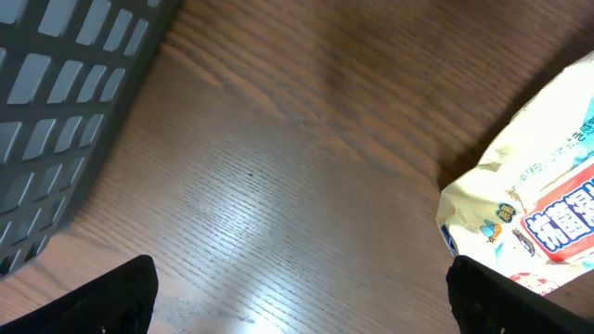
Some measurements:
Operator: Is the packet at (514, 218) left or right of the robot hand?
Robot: My answer: right.
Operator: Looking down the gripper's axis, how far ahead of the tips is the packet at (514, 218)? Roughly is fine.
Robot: Approx. 0.11 m.
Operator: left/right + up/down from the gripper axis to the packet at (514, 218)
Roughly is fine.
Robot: It's 0.16 m to the right and 0.06 m down in the gripper's frame.
